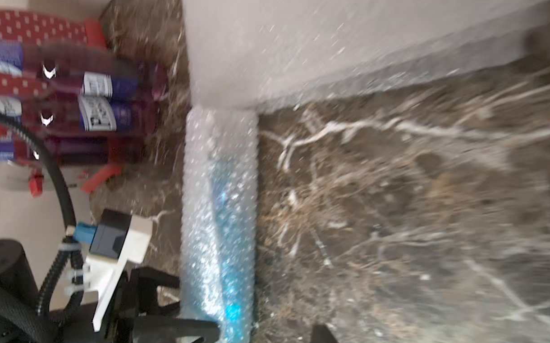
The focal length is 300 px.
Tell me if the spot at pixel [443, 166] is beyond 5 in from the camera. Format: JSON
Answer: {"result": true}
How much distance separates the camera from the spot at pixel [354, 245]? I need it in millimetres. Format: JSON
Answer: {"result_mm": 246}
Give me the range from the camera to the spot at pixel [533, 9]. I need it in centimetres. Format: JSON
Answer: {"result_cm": 17.2}
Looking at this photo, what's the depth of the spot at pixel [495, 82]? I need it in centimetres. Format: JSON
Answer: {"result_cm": 18.6}
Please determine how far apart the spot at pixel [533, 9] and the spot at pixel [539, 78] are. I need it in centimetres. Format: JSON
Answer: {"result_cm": 3.3}
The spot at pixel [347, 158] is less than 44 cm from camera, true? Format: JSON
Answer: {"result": true}
